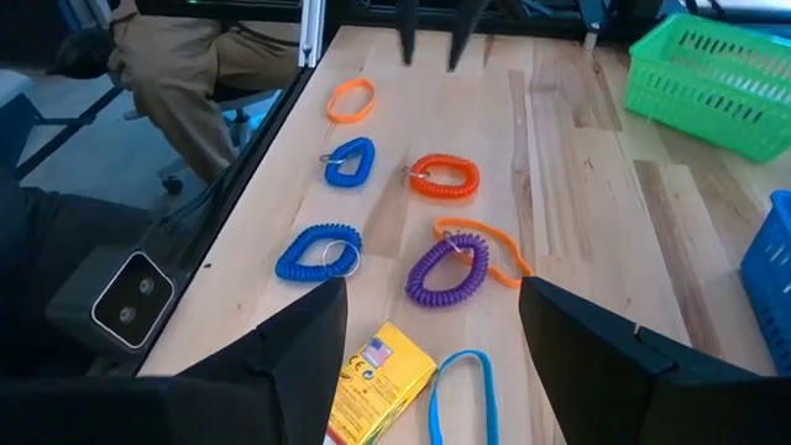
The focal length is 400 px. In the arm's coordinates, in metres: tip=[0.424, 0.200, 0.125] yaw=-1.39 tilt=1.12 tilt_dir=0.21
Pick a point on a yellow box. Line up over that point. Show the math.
Yellow box: at (388, 371)
Going straight down, the gripper lands at: (440, 431)
Error right in the picture ≈ -0.027 m
Error up in the picture ≈ 0.027 m
Picture right, in the arm's axes = (cos(yaw), sin(yaw)) = (cos(-1.39), sin(-1.39)) = (0.180, -0.984)
Picture up, in the arm's axes = (-sin(yaw), cos(yaw)) = (0.984, 0.180)
Move = error right · picture right + error up · picture up = -0.027 · (0.180, -0.984) + 0.027 · (0.984, 0.180) = (0.022, 0.031) m
Goal = tip + move = (0.424, 0.200) + (0.022, 0.031) = (0.446, 0.231) m
Length of the move = √(0.022² + 0.031²) = 0.038 m
Already lined up (within 0.02 m)? 0.038 ≥ 0.02, so no
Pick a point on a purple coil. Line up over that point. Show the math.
Purple coil: at (438, 298)
Going straight down, the gripper lands at: (440, 431)
Error right in the picture ≈ 0.002 m
Error up in the picture ≈ 0.074 m
Picture right, in the arm's axes = (cos(yaw), sin(yaw)) = (cos(-1.39), sin(-1.39)) = (0.180, -0.984)
Picture up, in the arm's axes = (-sin(yaw), cos(yaw)) = (0.984, 0.180)
Move = error right · picture right + error up · picture up = 0.002 · (0.180, -0.984) + 0.074 · (0.984, 0.180) = (0.073, 0.011) m
Goal = tip + move = (0.424, 0.200) + (0.073, 0.011) = (0.497, 0.211) m
Length of the move = √(0.073² + 0.011²) = 0.074 m
Already lined up (within 0.02 m)? 0.074 ≥ 0.02, so no
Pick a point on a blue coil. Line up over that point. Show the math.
Blue coil: at (292, 271)
Going straight down, the gripper lands at: (440, 431)
Error right in the picture ≈ -0.091 m
Error up in the picture ≈ 0.094 m
Picture right, in the arm's axes = (cos(yaw), sin(yaw)) = (cos(-1.39), sin(-1.39)) = (0.180, -0.984)
Picture up, in the arm's axes = (-sin(yaw), cos(yaw)) = (0.984, 0.180)
Move = error right · picture right + error up · picture up = -0.091 · (0.180, -0.984) + 0.094 · (0.984, 0.180) = (0.076, 0.106) m
Goal = tip + move = (0.424, 0.200) + (0.076, 0.106) = (0.500, 0.306) m
Length of the move = √(0.076² + 0.106²) = 0.130 m
Already lined up (within 0.02 m)? 0.130 ≥ 0.02, so no
